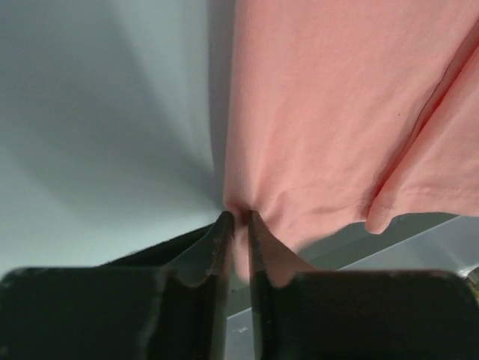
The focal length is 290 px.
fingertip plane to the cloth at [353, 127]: 2.6 cm
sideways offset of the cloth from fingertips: right by 5.5 cm
